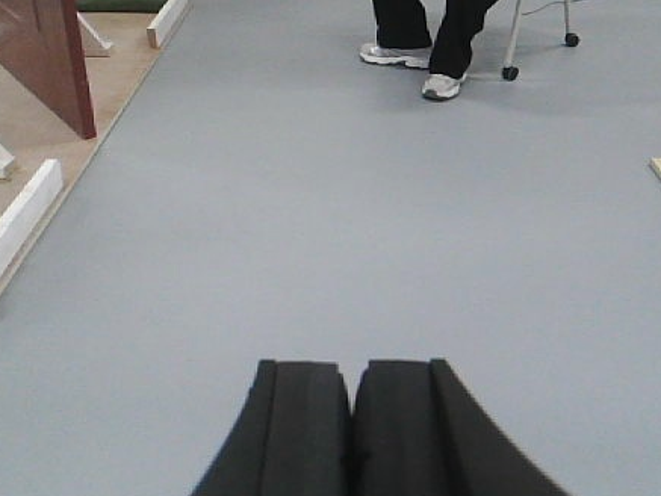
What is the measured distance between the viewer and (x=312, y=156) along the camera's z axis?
7.127ft

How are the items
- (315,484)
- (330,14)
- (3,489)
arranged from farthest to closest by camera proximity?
1. (330,14)
2. (3,489)
3. (315,484)

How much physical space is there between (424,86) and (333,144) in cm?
49.9

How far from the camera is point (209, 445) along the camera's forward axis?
126.8 centimetres

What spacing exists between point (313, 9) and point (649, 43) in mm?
1457

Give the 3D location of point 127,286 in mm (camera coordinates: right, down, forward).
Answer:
(-436, 82, 1639)

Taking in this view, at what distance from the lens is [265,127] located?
7.657 ft

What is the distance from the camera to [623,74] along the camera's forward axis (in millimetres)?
2757

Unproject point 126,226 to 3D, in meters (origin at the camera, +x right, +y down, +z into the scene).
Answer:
(-0.497, -0.054, 1.848)

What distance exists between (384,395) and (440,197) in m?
1.88

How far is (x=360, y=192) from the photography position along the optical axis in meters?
2.00

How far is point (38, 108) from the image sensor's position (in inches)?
94.53

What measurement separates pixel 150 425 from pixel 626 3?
10.470 feet

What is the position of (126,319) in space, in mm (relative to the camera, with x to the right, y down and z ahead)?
(-413, 145, 1547)

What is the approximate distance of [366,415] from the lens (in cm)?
12.4

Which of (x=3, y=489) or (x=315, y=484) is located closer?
(x=315, y=484)

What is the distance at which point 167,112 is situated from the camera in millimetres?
2421

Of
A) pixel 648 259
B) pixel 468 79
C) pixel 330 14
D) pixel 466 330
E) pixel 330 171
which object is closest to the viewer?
pixel 466 330

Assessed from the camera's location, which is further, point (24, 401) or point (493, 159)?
point (493, 159)

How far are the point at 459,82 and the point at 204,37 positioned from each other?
3.660 ft

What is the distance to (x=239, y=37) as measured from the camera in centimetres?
306.5

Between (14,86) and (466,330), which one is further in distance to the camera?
(14,86)

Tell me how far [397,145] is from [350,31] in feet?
3.61
